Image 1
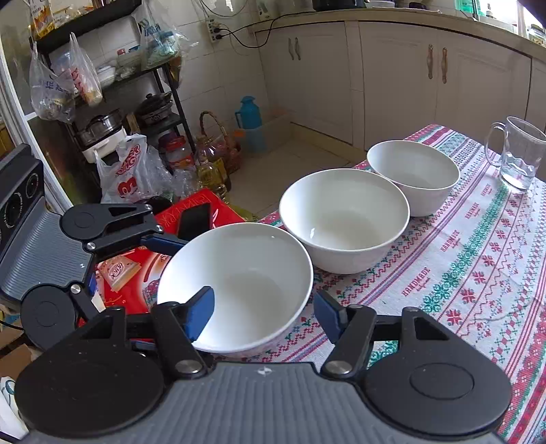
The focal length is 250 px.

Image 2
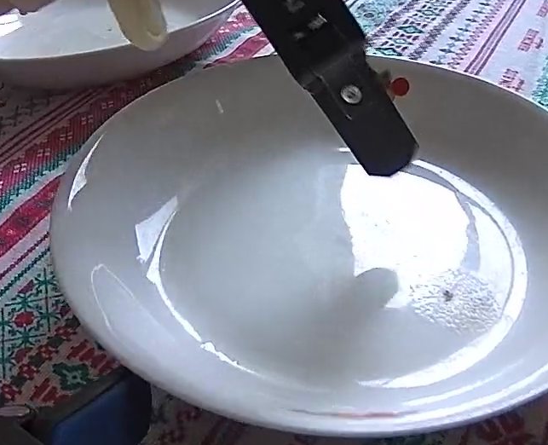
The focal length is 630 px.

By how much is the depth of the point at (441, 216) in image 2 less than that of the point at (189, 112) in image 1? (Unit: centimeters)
123.6 cm

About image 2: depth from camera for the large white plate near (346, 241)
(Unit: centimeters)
21.5 cm

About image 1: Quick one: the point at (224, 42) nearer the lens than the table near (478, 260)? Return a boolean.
false

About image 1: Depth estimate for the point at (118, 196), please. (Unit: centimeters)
102.8 cm

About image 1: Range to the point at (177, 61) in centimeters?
95.2 cm

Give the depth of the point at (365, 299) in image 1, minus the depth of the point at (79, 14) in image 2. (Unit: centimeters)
-20.0 cm

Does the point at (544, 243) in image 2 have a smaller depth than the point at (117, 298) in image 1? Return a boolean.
true

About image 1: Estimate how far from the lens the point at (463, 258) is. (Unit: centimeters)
19.9 cm

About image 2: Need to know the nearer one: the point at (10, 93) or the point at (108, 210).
the point at (108, 210)

